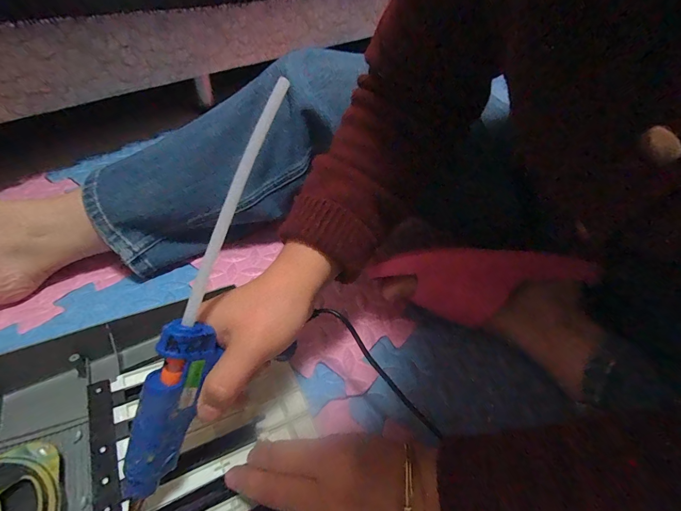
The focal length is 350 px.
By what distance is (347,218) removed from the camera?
0.265m

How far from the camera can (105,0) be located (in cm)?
50.8

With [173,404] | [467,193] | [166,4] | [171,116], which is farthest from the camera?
[171,116]

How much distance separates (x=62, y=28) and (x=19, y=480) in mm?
564

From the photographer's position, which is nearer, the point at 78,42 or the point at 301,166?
the point at 301,166

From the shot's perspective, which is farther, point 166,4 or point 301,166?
point 166,4

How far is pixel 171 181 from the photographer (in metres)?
0.389

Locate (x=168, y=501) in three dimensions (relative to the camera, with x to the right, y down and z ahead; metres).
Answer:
(-0.117, 0.167, 0.237)

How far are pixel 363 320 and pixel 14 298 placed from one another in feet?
1.261

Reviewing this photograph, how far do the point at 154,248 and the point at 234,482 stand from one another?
0.276 meters

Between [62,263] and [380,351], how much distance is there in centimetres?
37.0

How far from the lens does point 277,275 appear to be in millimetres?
251

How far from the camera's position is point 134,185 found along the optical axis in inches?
15.19

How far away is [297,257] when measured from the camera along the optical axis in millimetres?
260

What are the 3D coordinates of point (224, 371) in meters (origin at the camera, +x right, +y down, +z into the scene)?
(-0.071, 0.071, 0.214)

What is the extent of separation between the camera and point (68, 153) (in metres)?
0.615

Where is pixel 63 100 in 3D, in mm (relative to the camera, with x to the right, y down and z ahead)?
(-442, -247, 557)

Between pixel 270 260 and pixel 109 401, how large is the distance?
0.748 ft

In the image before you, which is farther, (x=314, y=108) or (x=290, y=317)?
(x=314, y=108)

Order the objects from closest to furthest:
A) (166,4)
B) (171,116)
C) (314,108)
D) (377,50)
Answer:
(377,50) → (314,108) → (166,4) → (171,116)

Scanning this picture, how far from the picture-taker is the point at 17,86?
0.503 meters

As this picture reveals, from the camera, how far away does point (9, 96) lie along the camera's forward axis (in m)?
0.502

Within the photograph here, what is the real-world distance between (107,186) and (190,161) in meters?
0.095
